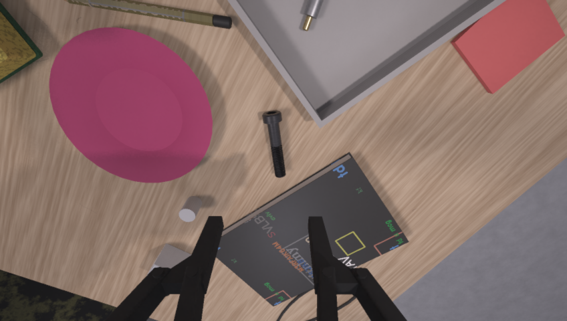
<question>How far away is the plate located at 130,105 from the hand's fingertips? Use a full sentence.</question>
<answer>The plate lies roughly 0.187 m from the fingertips.</answer>
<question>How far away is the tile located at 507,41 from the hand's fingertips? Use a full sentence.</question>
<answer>The tile located at 507,41 lies roughly 0.254 m from the fingertips.</answer>
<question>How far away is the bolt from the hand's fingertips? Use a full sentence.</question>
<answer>The bolt lies roughly 0.112 m from the fingertips.</answer>
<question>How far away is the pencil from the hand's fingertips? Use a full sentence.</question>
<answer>The pencil lies roughly 0.188 m from the fingertips.</answer>
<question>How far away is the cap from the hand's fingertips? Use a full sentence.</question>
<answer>The cap lies roughly 0.154 m from the fingertips.</answer>
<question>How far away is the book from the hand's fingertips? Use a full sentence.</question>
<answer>The book lies roughly 0.162 m from the fingertips.</answer>
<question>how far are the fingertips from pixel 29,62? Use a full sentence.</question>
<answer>Measured at the fingertips, my distance to pixel 29,62 is 0.258 m.</answer>
